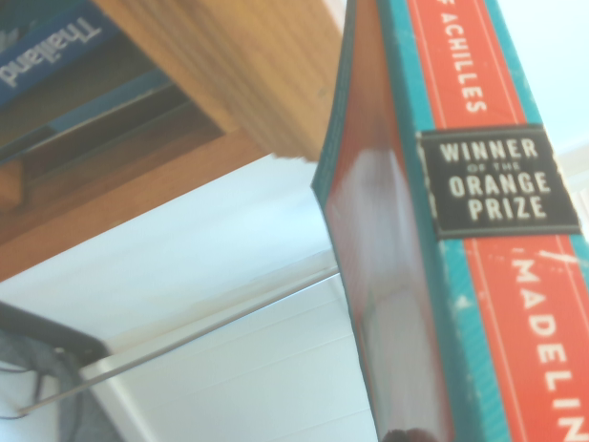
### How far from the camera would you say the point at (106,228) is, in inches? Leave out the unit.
17.6

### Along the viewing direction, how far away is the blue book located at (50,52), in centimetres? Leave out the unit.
41.2

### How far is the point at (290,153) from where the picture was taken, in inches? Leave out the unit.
16.2

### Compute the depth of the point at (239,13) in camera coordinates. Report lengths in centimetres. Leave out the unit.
30.2

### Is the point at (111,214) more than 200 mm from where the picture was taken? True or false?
true

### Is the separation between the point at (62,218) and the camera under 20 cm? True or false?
false

